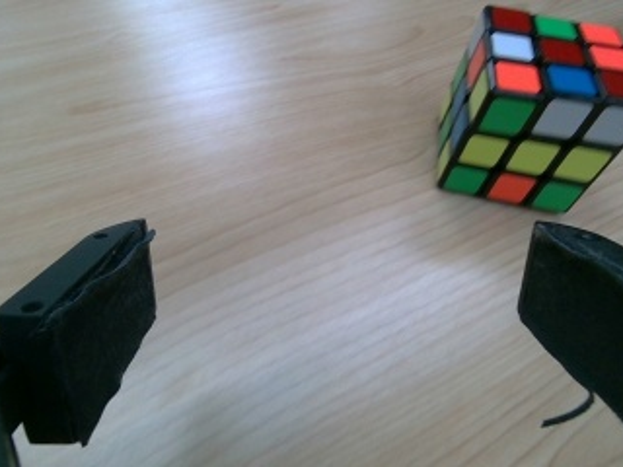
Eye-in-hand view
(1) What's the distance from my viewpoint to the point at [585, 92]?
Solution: 5.9 inches
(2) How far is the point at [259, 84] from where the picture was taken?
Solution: 9.0 inches
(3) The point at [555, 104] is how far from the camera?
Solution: 5.9 inches
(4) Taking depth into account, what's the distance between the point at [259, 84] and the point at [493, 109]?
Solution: 4.9 inches
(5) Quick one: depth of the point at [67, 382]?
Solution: 2.6 inches
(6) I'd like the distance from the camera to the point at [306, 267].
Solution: 6.5 inches
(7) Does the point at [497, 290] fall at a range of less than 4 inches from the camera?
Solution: no
